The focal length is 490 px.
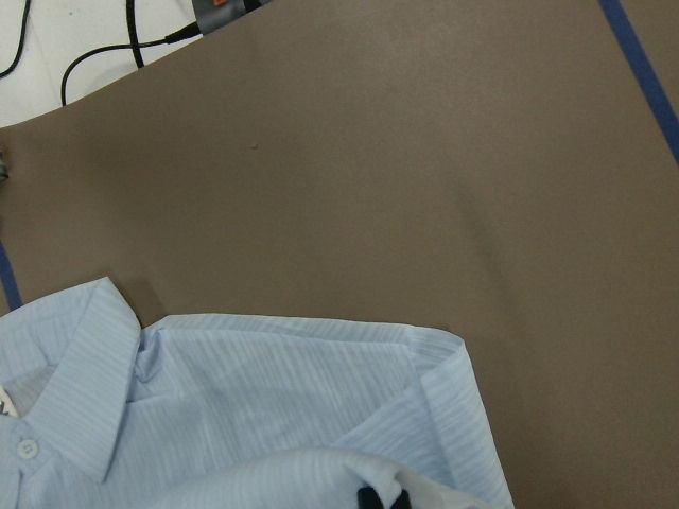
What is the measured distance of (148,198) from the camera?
308 mm

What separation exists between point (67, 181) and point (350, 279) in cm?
19.6

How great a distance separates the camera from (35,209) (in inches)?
12.60

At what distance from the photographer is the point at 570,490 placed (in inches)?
10.10

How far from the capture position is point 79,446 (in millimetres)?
300

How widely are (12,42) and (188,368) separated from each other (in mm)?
379

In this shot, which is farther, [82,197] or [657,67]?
[82,197]

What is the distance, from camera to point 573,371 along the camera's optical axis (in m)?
0.260

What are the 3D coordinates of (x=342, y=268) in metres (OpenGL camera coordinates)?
(0.001, -0.009, -0.285)

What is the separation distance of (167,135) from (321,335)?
0.159 m

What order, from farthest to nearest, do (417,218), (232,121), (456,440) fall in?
(232,121)
(417,218)
(456,440)

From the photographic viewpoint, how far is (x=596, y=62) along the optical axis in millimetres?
268

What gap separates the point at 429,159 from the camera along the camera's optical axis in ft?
0.920

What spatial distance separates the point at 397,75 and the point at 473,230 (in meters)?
0.101

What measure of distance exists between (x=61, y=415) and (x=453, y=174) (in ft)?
0.917

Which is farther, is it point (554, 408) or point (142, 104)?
point (142, 104)

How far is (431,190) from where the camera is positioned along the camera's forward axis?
0.915 feet

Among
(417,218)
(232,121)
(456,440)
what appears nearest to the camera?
(456,440)

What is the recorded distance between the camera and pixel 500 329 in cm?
26.8

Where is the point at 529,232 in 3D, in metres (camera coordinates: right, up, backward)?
(0.103, 0.011, -0.268)

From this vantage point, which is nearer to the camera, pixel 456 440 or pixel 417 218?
pixel 456 440

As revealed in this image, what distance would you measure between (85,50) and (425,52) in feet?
1.074

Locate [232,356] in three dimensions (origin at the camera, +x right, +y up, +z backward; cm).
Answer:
(-6.4, -6.1, -29.0)
